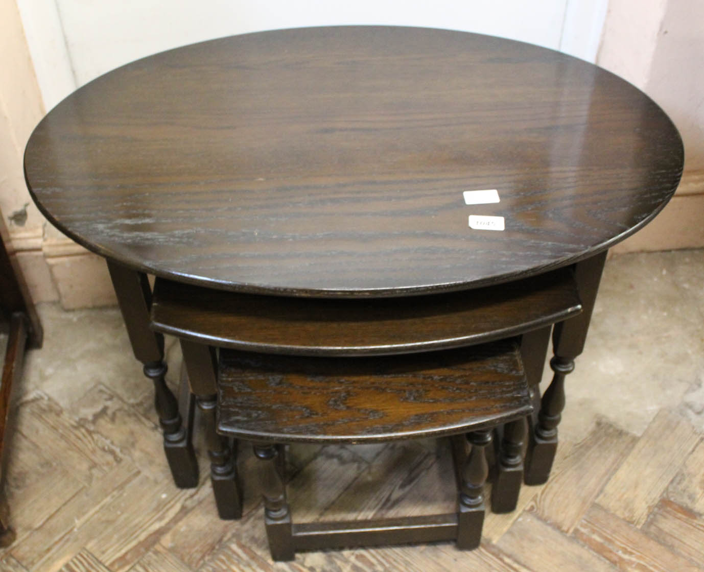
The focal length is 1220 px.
The estimated depth of the turned table leg at (562, 367) from the camera is 1.65m.
The true length of the dark wooden object at (355, 189), not its pixel size, is 0.80m.
